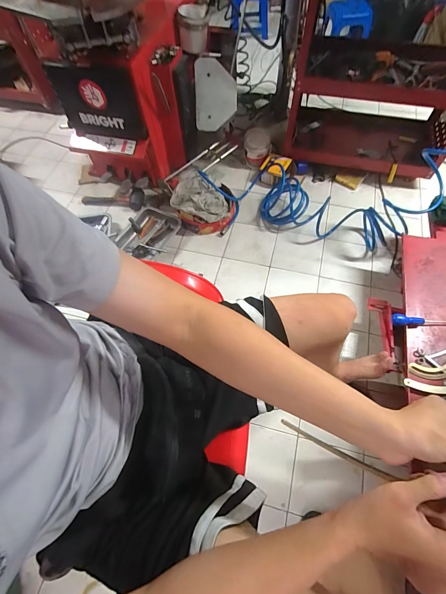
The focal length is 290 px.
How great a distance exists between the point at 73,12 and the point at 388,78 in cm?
100.2

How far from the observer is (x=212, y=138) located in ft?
4.440

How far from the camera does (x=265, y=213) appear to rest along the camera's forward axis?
1.263 m

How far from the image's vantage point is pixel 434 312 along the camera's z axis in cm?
88.4

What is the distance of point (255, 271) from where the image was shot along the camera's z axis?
118.4 cm

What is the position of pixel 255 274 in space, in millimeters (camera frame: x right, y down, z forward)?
(133, -90, 1183)

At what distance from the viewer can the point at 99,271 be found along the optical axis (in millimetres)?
273

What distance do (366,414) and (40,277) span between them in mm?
339

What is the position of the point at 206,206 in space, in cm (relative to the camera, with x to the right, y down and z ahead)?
(-6.7, -36.8, 118.5)

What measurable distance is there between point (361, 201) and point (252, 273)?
64.5 centimetres

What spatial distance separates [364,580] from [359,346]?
2.383 ft

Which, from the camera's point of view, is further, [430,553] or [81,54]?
[81,54]

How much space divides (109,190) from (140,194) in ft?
0.545

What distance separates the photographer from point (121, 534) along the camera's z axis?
15.51 inches

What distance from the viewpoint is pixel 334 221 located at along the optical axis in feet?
4.103

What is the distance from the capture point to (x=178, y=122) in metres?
1.147

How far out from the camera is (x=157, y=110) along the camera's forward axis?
106.7 cm

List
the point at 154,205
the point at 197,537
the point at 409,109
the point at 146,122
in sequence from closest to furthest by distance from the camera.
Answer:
the point at 197,537, the point at 146,122, the point at 154,205, the point at 409,109

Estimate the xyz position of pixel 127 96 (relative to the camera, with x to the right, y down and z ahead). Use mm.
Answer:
(-320, -671, 977)

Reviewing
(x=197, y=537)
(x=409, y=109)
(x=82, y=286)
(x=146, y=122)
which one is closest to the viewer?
(x=82, y=286)

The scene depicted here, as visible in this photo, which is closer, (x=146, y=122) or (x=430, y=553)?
(x=430, y=553)

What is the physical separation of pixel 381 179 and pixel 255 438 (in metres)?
1.210
